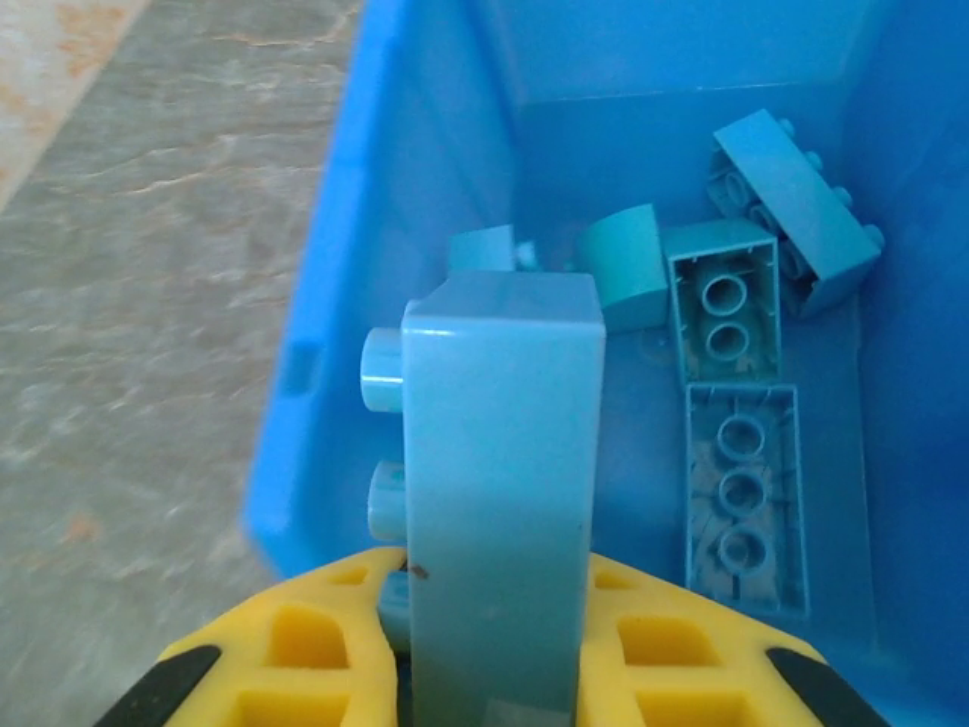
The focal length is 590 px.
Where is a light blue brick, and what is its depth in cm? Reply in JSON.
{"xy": [500, 456], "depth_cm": 5.9}
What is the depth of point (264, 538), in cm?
11.0
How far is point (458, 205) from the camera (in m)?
0.187
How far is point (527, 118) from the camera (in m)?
0.254
